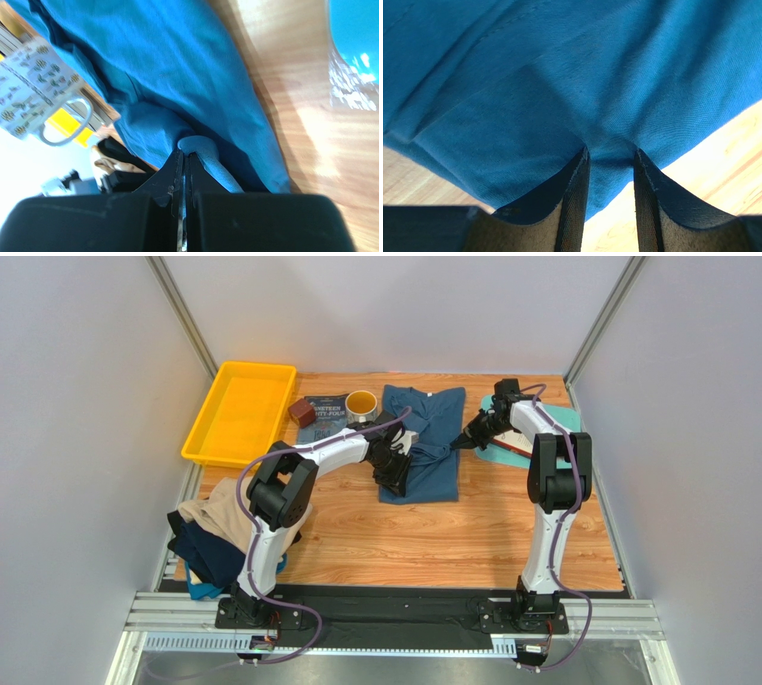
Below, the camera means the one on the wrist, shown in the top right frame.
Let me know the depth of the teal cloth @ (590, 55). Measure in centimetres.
12.8cm.
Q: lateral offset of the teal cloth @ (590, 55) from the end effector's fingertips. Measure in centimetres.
Left by 0.9cm.
